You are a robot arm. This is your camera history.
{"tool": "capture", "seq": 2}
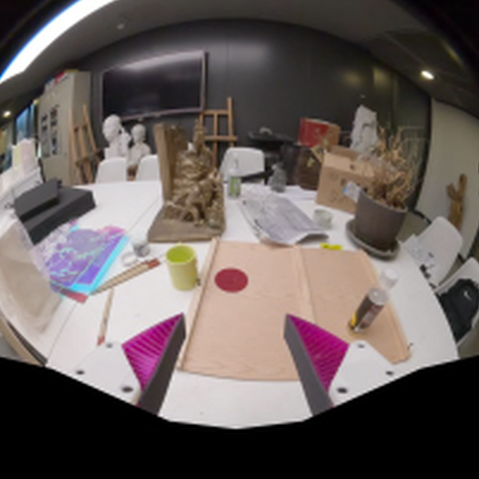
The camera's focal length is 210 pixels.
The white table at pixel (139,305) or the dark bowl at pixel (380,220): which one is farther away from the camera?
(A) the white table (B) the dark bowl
(B) the dark bowl
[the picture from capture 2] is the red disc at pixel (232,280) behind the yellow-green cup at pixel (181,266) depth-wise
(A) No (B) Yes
(B) Yes
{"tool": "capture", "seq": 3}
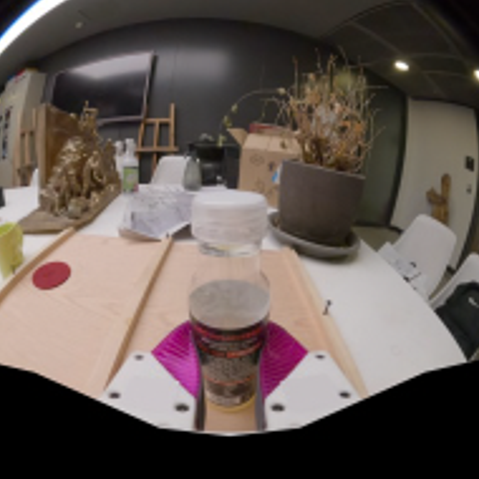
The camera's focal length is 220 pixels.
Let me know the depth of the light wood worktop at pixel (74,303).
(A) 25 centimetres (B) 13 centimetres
(A) 25 centimetres
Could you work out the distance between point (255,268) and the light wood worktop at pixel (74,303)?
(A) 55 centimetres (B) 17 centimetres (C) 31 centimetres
(C) 31 centimetres
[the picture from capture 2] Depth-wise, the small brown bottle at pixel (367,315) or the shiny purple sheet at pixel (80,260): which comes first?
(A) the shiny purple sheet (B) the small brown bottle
(B) the small brown bottle
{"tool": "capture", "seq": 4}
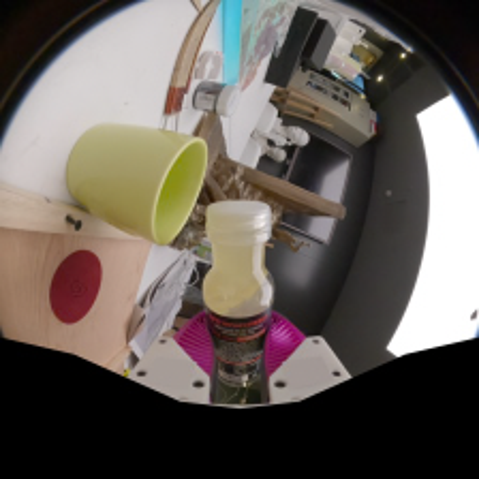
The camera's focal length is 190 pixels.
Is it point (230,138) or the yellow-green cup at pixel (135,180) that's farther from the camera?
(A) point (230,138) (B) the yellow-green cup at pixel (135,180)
(A) point (230,138)
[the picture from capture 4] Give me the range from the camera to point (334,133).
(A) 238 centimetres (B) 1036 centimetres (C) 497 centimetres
(A) 238 centimetres
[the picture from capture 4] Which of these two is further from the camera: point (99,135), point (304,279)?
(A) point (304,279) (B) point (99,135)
(A) point (304,279)
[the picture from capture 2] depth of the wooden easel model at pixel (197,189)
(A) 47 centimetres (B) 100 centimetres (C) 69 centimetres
(C) 69 centimetres
